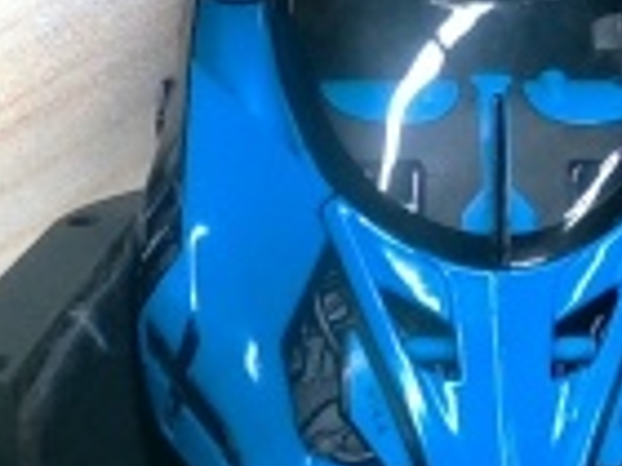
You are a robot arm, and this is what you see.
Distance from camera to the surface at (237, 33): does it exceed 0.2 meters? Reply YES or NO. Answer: NO
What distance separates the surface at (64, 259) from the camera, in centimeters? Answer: Roughly 8.2 centimeters from the viewpoint.
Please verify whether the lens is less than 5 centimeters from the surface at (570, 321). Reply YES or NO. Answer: NO
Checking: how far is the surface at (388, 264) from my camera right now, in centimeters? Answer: Around 7.9 centimeters.
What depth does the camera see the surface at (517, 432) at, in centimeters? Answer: I'd estimate 7.4 centimeters.
